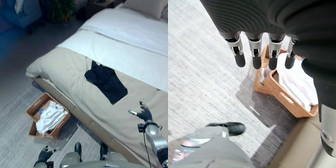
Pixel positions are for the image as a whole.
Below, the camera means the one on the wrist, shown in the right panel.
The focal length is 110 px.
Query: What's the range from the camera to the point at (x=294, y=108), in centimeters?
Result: 46.6 centimeters
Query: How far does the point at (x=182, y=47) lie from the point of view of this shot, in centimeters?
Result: 64.4 centimeters
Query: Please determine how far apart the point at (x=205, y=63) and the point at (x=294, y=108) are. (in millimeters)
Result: 532 millimeters
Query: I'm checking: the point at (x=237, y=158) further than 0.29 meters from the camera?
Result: no
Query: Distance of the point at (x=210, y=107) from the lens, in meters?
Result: 0.573 meters
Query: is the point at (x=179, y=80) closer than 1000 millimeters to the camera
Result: yes
